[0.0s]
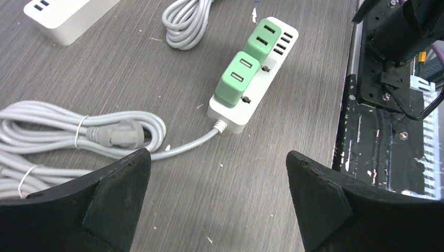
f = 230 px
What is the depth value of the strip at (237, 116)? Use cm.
24.6
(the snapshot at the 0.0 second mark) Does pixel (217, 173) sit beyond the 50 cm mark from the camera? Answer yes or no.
no
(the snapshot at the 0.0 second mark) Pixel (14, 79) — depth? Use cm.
26.6
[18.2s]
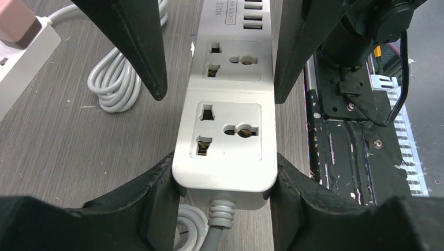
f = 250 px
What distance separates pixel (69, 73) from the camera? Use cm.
31.2
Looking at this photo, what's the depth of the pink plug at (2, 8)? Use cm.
25.2
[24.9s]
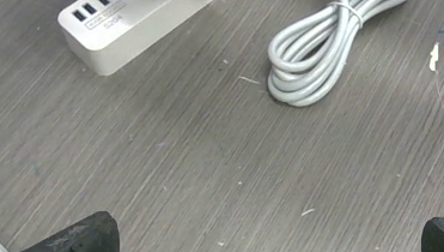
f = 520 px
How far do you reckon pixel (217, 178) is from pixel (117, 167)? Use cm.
7.0
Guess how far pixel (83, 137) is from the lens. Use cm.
38.0
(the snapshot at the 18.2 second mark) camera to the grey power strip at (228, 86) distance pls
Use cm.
13.7
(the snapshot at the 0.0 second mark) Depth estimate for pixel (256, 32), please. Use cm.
22.6
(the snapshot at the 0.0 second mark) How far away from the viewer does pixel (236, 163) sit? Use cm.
26.1
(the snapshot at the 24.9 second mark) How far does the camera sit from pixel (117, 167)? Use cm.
36.7
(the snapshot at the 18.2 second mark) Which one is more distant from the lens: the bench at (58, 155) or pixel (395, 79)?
pixel (395, 79)
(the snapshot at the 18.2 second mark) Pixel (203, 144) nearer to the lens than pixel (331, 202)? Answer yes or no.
no
